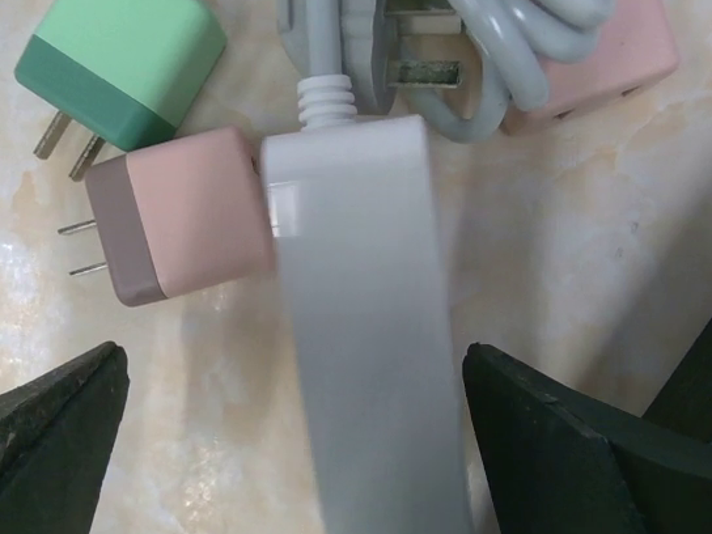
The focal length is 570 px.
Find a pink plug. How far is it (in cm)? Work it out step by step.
Location: (177, 193)
Endpoints: (144, 149), (185, 293)
Size in the image = sqrt((185 - 144)^2 + (293 - 149)^2) = 150 px
Actual size: about 4.0 cm
Depth = focal length * actual size / size in the image = 570 * 4.0 / 150 = 15.2 cm
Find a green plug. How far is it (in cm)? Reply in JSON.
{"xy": [127, 42], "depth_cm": 15.1}
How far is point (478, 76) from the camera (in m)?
0.165
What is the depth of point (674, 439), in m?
0.083
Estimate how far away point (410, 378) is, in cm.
11.0
